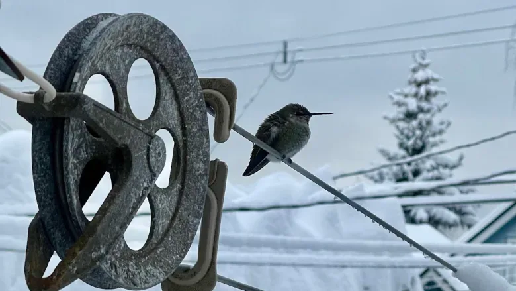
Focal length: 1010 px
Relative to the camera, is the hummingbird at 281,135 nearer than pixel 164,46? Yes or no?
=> No
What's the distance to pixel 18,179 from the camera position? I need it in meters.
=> It's 0.91 meters away.
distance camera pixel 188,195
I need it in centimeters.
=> The camera is 51 centimeters from pixel 188,195.
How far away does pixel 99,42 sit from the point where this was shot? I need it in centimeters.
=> 47 centimeters, roughly.
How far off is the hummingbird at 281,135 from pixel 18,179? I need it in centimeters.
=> Looks like 26 centimeters.
